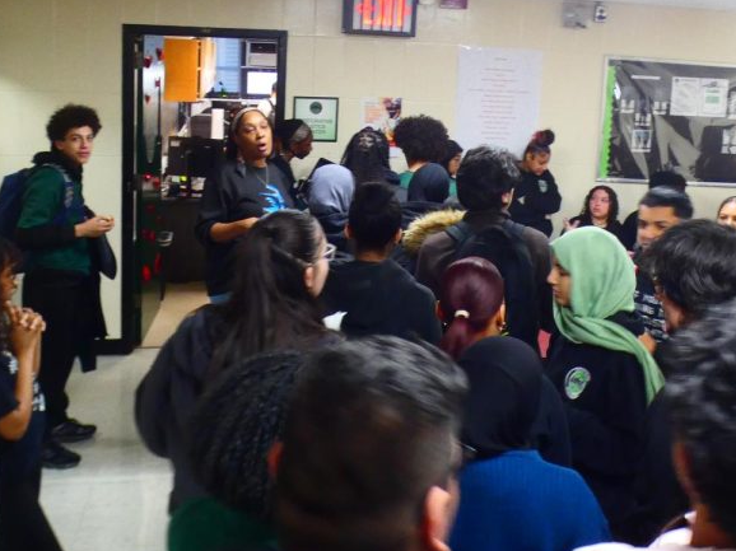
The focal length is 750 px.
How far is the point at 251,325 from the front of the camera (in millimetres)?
1756

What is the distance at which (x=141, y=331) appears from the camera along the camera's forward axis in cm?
506

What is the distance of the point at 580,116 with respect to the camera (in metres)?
5.05

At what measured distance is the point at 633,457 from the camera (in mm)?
1775

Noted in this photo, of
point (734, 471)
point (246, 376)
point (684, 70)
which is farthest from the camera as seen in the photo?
point (684, 70)

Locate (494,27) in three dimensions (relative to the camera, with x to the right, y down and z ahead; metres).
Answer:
(0.85, -1.67, 4.80)

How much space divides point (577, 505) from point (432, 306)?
95 cm

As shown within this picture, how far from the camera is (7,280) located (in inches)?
88.3

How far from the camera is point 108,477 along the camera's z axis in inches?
140

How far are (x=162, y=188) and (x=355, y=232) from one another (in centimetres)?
385

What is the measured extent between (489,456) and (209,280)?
2100mm

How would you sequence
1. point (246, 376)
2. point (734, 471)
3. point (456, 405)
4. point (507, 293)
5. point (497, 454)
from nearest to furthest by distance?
point (734, 471)
point (456, 405)
point (246, 376)
point (497, 454)
point (507, 293)

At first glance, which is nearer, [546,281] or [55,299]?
[546,281]

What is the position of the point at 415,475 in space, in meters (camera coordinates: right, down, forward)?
(0.05, 0.20, 0.82)

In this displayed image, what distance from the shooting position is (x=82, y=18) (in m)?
4.40

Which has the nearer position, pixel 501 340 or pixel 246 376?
pixel 246 376

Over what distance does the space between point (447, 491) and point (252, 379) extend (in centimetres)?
37

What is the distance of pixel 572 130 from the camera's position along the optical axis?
16.6ft

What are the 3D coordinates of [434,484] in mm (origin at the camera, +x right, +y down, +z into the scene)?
(75, 219, 845)

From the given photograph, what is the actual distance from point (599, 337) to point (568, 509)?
61 cm

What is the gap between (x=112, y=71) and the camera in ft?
14.8

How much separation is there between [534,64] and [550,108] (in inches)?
13.1
